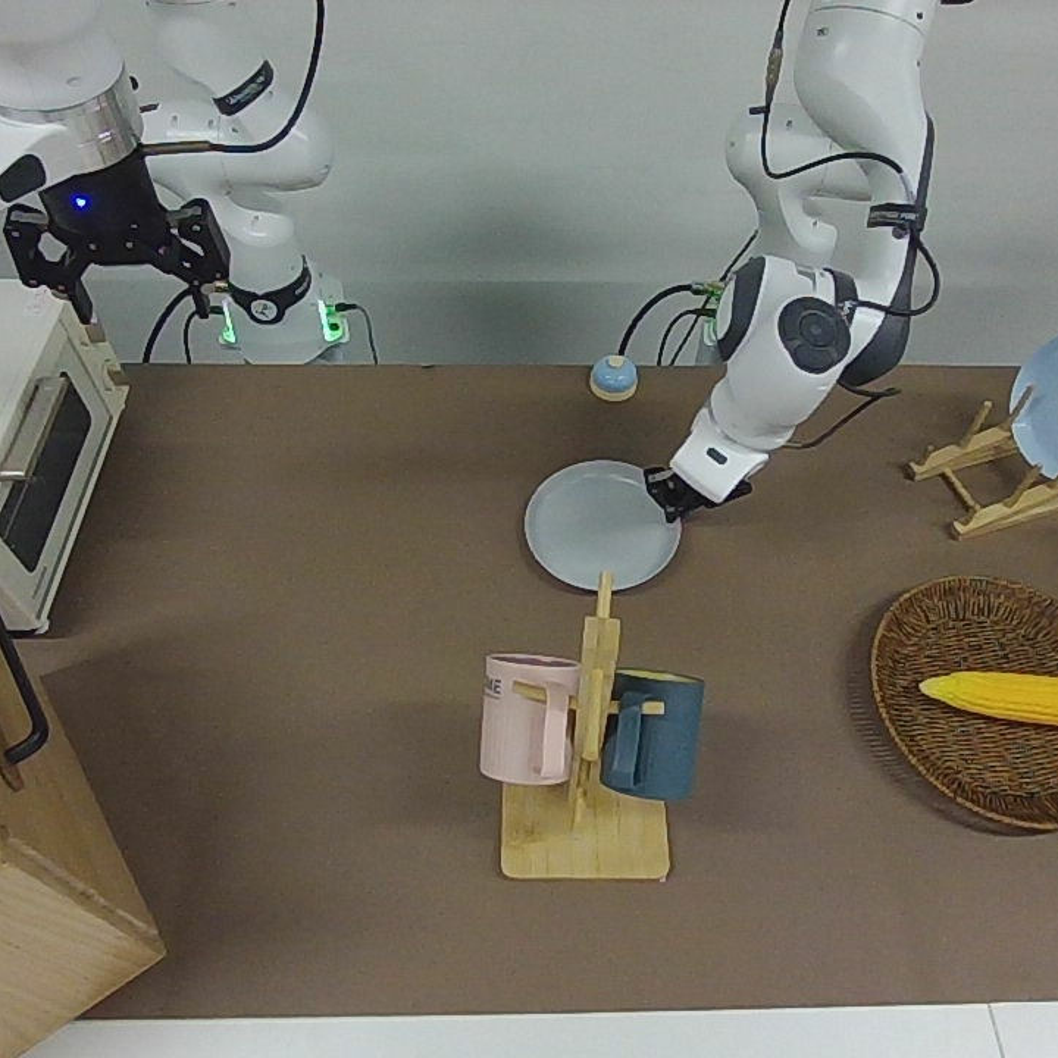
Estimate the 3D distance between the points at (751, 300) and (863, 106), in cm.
19.3
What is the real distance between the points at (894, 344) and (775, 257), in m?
0.140
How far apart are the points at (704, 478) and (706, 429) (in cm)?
5.0
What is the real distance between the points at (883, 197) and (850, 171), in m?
0.335
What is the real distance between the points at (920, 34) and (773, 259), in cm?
22.1
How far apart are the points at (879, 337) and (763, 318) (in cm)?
12.8
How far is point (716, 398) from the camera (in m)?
0.872
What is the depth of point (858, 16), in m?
0.780
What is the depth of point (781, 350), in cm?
77.6
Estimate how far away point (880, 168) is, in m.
0.846
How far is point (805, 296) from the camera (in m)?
0.787
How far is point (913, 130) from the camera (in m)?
0.817
